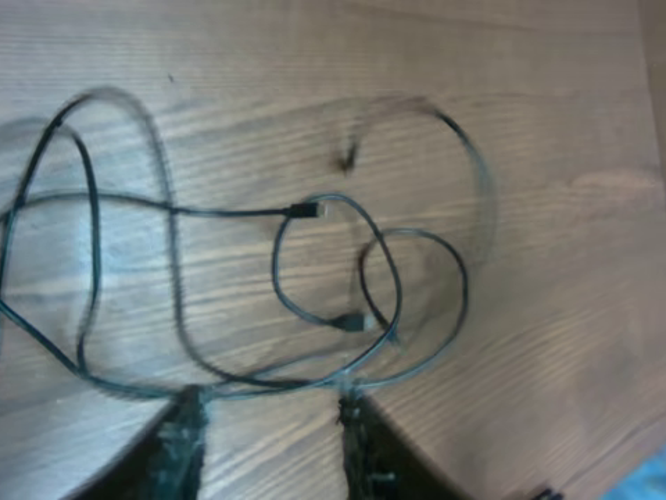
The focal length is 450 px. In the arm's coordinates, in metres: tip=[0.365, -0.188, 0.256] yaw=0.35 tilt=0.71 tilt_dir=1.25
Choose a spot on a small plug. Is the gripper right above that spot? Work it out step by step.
Small plug: at (354, 321)
Where the gripper would land: (107, 321)
Gap right in the picture: about 0.221 m
Gap up in the picture: about -0.005 m
Picture right, in the arm's axes = (cos(yaw), sin(yaw)) = (cos(0.35), sin(0.35)) = (0.939, 0.343)
Picture up, in the arm's axes = (-sin(yaw), cos(yaw)) = (-0.343, 0.939)
Move = gap right * picture right + gap up * picture up = 0.221 * (0.939, 0.343) + (-0.005) * (-0.343, 0.939) = (0.209, 0.071) m
Goal = tip + move = (0.365, -0.188) + (0.209, 0.071) = (0.574, -0.117) m
Length of the move = sqrt(0.209^2 + 0.071^2) = 0.221 m
Lined up (within 0.02 m)? 0.221 >= 0.02, so no
